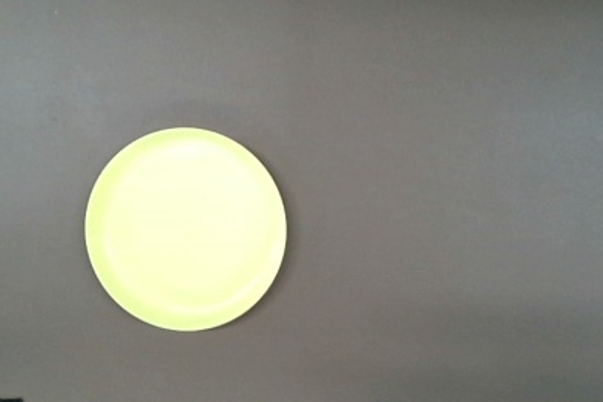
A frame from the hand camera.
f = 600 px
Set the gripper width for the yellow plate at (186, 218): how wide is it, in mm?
186 millimetres
